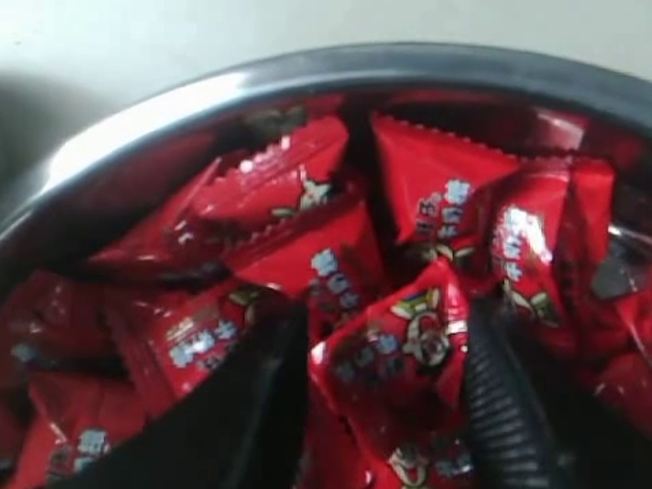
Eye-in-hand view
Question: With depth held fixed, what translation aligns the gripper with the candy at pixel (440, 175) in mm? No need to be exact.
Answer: The move is 10 millimetres right and 26 millimetres up.

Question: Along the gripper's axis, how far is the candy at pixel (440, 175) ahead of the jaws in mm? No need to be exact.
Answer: Something like 16 millimetres.

